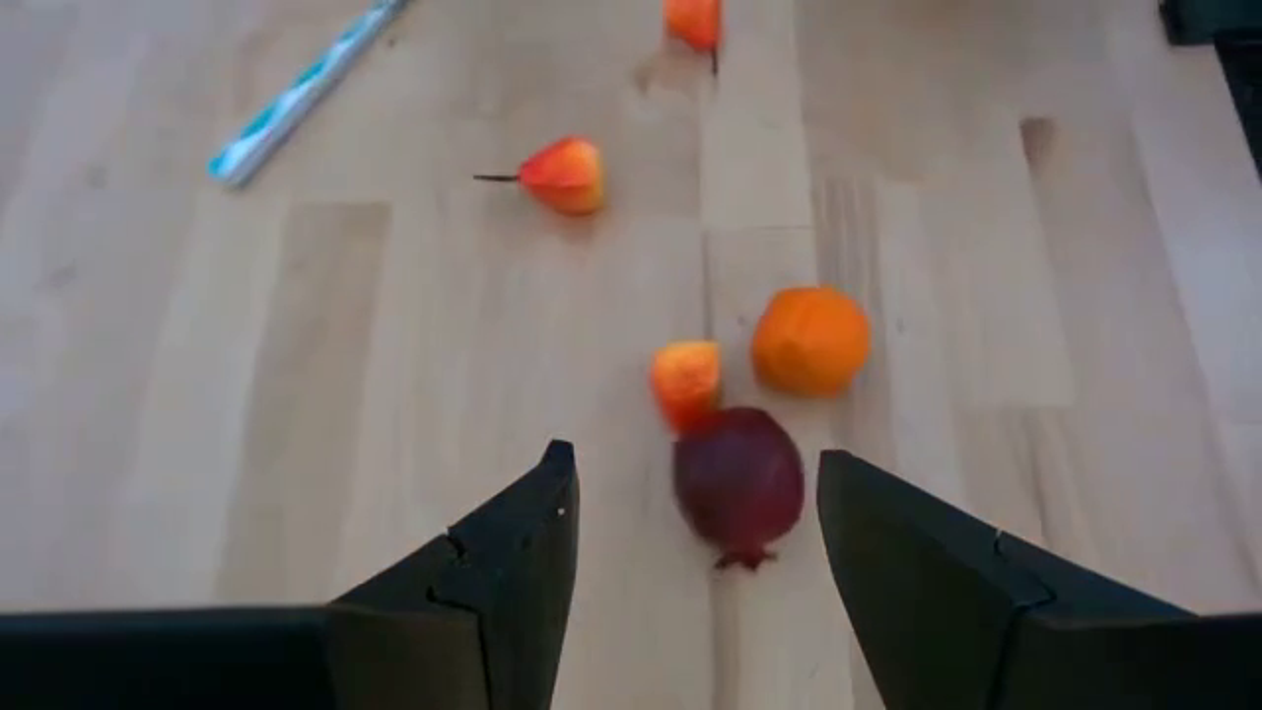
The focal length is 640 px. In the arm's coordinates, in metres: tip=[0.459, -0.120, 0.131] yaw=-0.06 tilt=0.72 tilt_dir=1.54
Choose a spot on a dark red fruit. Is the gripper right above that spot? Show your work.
Dark red fruit: at (740, 484)
Where the gripper would land: (674, 546)
Error right in the image ~ 0.019 m
Error up in the image ~ 0.014 m
Image right, in the arm's axes = (cos(yaw), sin(yaw)) = (cos(-0.06), sin(-0.06)) = (0.998, -0.060)
Image up, in the arm's axes = (-sin(yaw), cos(yaw)) = (0.060, 0.998)
Move = error right * image right + error up * image up = 0.019 * (0.998, -0.060) + 0.014 * (0.060, 0.998) = (0.020, 0.013) m
New position = tip + move = (0.459, -0.120) + (0.020, 0.013) = (0.479, -0.107) m
Length of the move = sqrt(0.020**2 + 0.013**2) = 0.024 m
Lined up (within 0.02 m)? 0.024 >= 0.02, so no
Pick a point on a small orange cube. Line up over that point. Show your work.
Small orange cube: at (687, 375)
Where the gripper would land: (674, 546)
Error right in the image ~ 0.005 m
Error up in the image ~ 0.055 m
Image right, in the arm's axes = (cos(yaw), sin(yaw)) = (cos(-0.06), sin(-0.06)) = (0.998, -0.060)
Image up, in the arm's axes = (-sin(yaw), cos(yaw)) = (0.060, 0.998)
Move = error right * image right + error up * image up = 0.005 * (0.998, -0.060) + 0.055 * (0.060, 0.998) = (0.008, 0.055) m
New position = tip + move = (0.459, -0.120) + (0.008, 0.055) = (0.467, -0.065) m
Length of the move = sqrt(0.008**2 + 0.055**2) = 0.056 m
Lined up before the move (within 0.02 m)? 0.056 >= 0.02, so no
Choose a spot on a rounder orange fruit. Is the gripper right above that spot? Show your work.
Rounder orange fruit: at (809, 340)
Where the gripper would land: (674, 546)
Error right in the image ~ 0.046 m
Error up in the image ~ 0.063 m
Image right, in the arm's axes = (cos(yaw), sin(yaw)) = (cos(-0.06), sin(-0.06)) = (0.998, -0.060)
Image up, in the arm's axes = (-sin(yaw), cos(yaw)) = (0.060, 0.998)
Move = error right * image right + error up * image up = 0.046 * (0.998, -0.060) + 0.063 * (0.060, 0.998) = (0.050, 0.060) m
New position = tip + move = (0.459, -0.120) + (0.050, 0.060) = (0.509, -0.060) m
Length of the move = sqrt(0.050**2 + 0.060**2) = 0.078 m
Lined up (within 0.02 m)? 0.078 >= 0.02, so no
